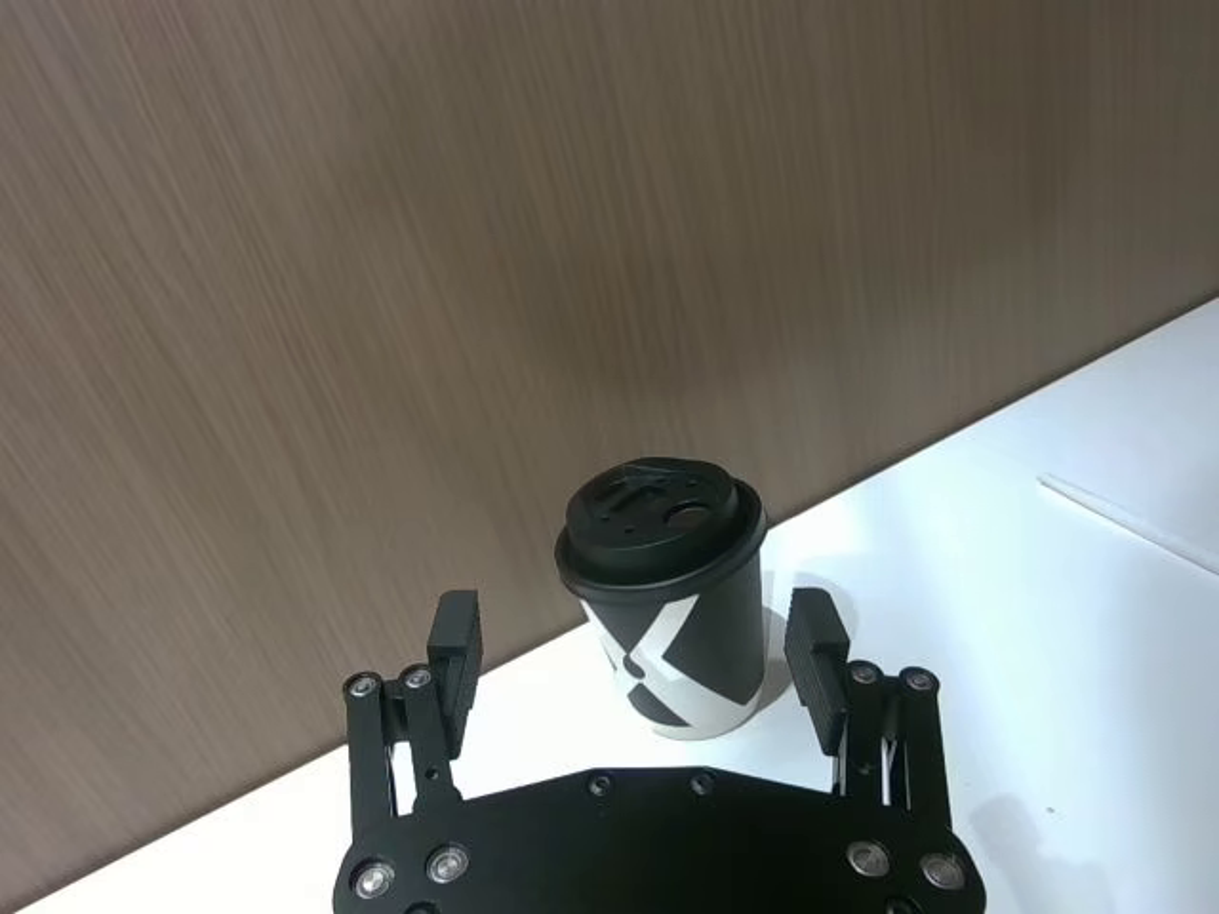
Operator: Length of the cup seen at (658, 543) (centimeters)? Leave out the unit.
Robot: 12.2
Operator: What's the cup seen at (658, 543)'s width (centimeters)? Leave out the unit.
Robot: 7.6
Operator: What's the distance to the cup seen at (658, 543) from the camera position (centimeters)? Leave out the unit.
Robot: 28.5
